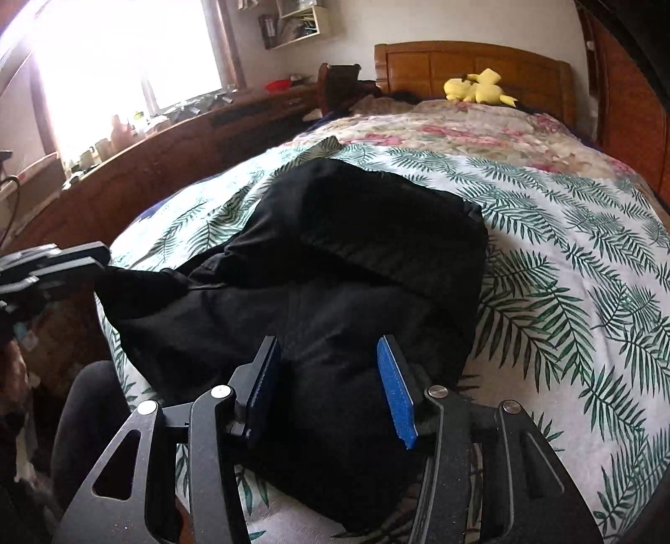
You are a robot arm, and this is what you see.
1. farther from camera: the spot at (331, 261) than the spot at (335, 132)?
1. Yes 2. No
2. No
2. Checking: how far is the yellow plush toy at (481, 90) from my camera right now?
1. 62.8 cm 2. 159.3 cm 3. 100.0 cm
3. 100.0 cm
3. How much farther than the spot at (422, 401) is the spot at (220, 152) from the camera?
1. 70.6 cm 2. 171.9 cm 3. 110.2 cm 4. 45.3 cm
3. 110.2 cm
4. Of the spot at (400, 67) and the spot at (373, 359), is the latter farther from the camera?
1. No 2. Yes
1. No
